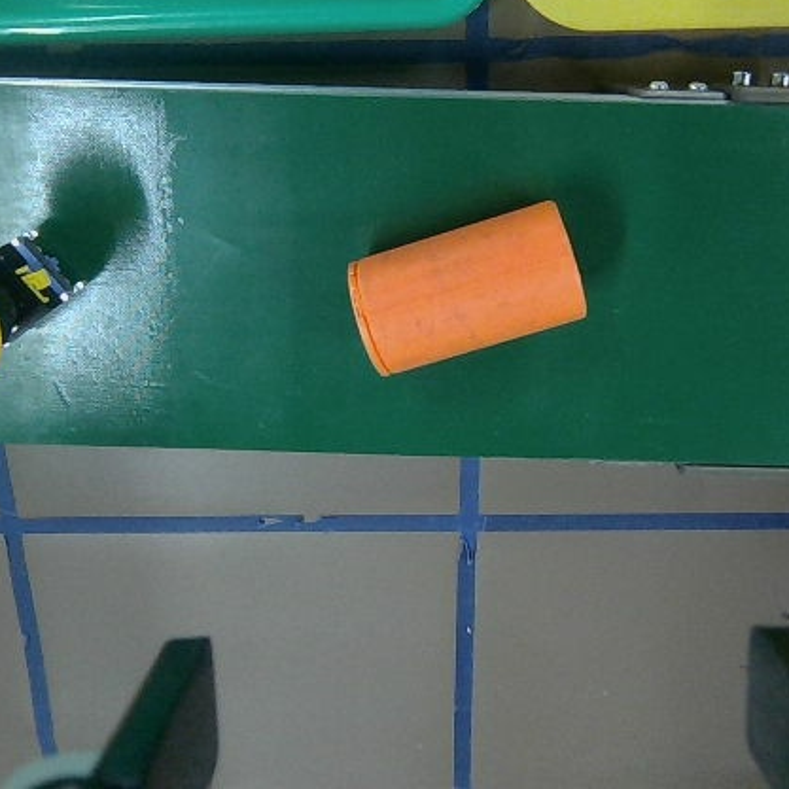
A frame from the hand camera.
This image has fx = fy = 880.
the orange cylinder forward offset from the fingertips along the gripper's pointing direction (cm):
16.9
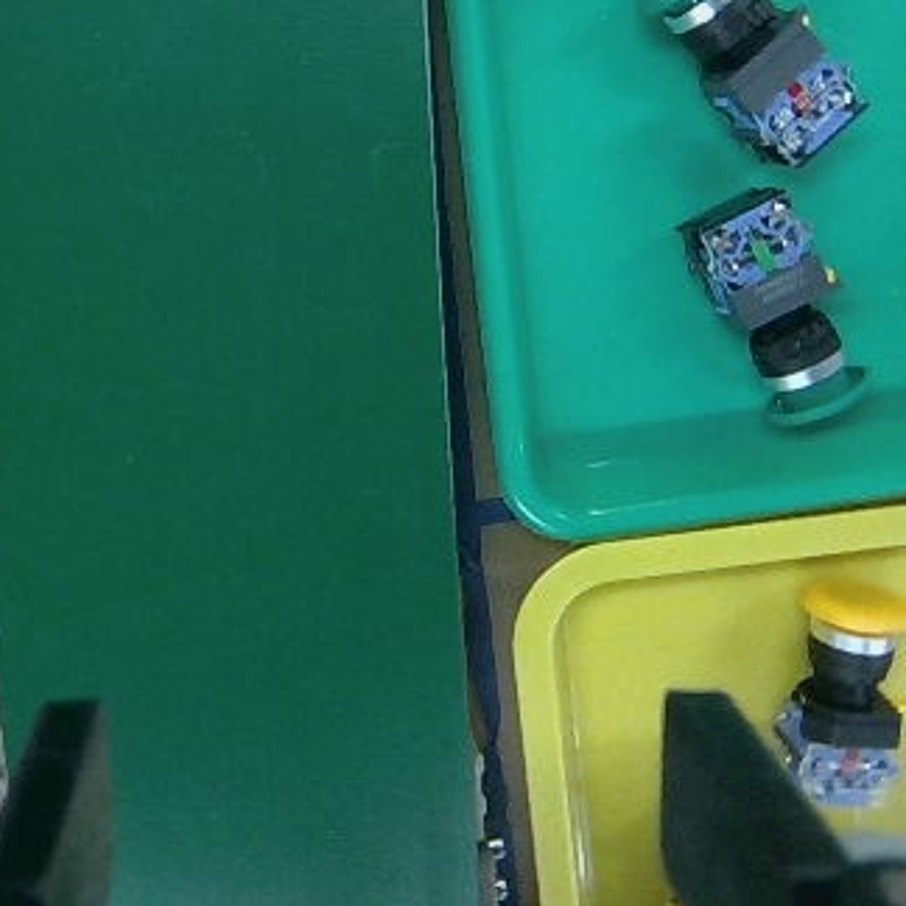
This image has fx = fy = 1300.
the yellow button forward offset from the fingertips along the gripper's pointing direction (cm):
29.5
